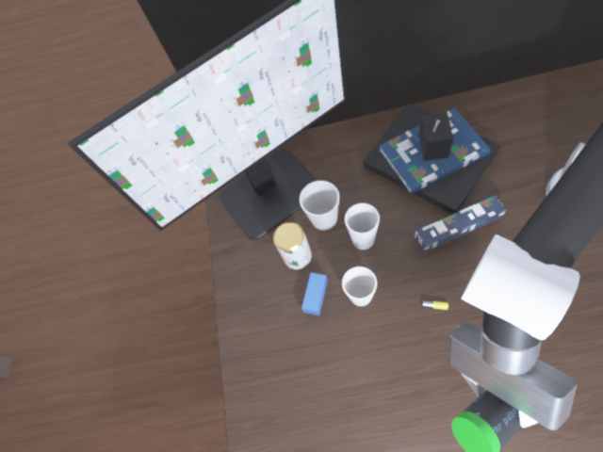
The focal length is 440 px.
How far is the monitor at [227, 122] to the book at [431, 171], in cm? Return JSON.
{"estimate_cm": 48.0}

how about the box at [436, 139], is it farther than 200cm from the camera
Return JSON.
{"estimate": false}

how far between the cup at [362, 222] and the box at [436, 139]
[cm] Return JSON.
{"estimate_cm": 24.1}

